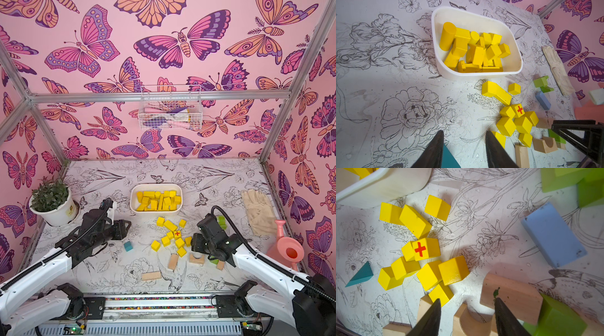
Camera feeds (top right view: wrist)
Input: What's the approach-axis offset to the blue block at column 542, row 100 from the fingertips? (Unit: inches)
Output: It's 8.2 in.
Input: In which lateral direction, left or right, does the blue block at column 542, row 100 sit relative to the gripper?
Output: Pretty sure it's right.
